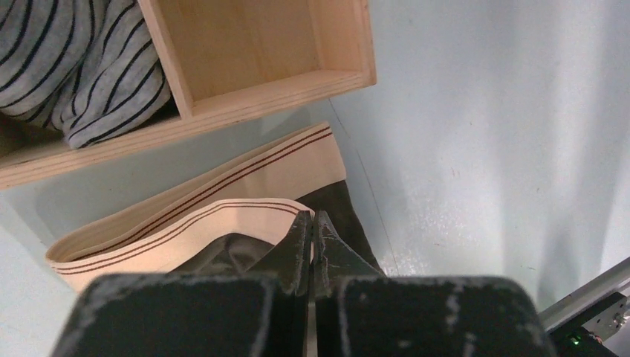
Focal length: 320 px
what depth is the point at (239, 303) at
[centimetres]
Depth: 3.3 cm.

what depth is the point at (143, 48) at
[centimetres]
Depth: 11.1 cm.

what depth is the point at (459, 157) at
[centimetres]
Depth: 24.2 cm.

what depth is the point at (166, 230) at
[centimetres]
Depth: 16.7 cm.

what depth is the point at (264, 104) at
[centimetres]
Depth: 12.6 cm.

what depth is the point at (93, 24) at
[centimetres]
Depth: 10.6 cm.

